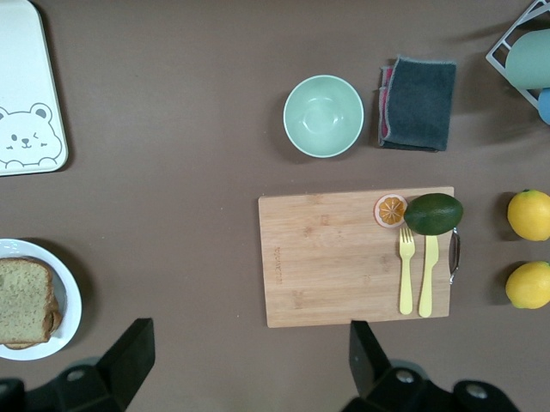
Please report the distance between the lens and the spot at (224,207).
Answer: Somewhere near 22.6 inches.
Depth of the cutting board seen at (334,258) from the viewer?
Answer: About 22.7 inches.
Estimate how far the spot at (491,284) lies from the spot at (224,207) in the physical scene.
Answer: Estimated: 19.7 inches.
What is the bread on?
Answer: The bread is on a white plate.
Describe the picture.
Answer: A brown tabletop holds a wooden cutting board with a yellow fork and knife, a dark green fruit and a citrus slice, surrounded by a bowl, a folded cloth, two yellow lemons, sliced bread on a plate and a white tray with a bear drawing, with black gripper parts at the bottom edge.
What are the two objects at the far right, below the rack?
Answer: Yellow lemons
